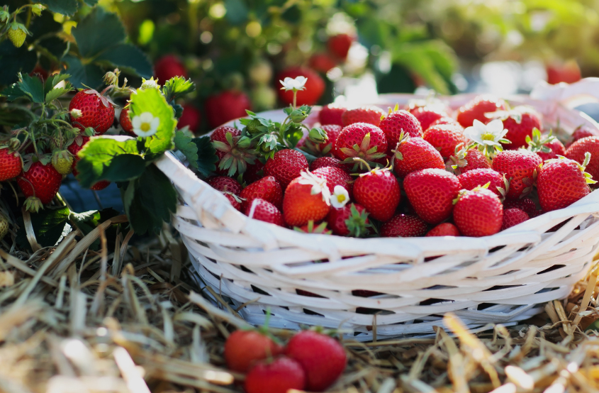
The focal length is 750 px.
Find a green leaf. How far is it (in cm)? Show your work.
Position in the image: (158, 111)
Edges: (146, 89), (164, 152)
Apparent size = √((164 - 146)² + (152 - 89)²) = 66 px
True size ≈ 4.3 cm
Depth = focal length × true size / apparent size = 750 × 4.3 / 66 = 48.9 cm
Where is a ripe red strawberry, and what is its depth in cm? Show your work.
Position in the image: (317, 358)
Edges: (298, 333), (334, 380)
Apparent size = √((334 - 298)² + (380 - 333)²) = 59 px
True size ≈ 3.5 cm
Depth = focal length × true size / apparent size = 750 × 3.5 / 59 = 44.5 cm
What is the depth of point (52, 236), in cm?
56.4
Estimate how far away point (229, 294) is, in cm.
52.5
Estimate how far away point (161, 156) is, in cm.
50.2
